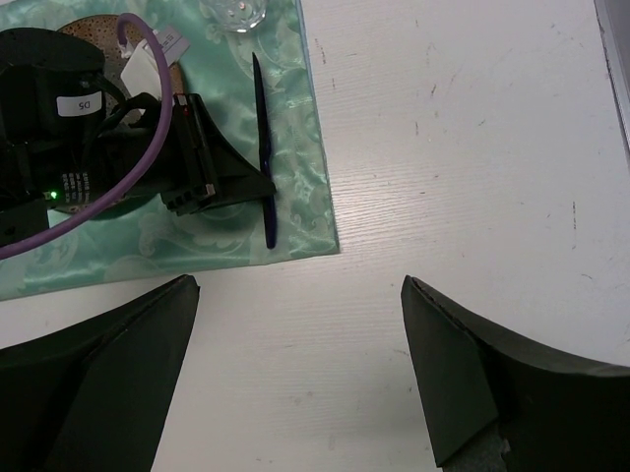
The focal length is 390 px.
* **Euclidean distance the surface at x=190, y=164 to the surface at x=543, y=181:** 0.332 metres.
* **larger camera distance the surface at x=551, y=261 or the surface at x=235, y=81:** The surface at x=235, y=81.
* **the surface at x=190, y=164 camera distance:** 0.328 metres.
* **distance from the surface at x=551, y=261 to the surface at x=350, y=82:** 0.273 metres.
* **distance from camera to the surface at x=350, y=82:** 0.417 metres.
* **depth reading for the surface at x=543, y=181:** 0.372 metres.
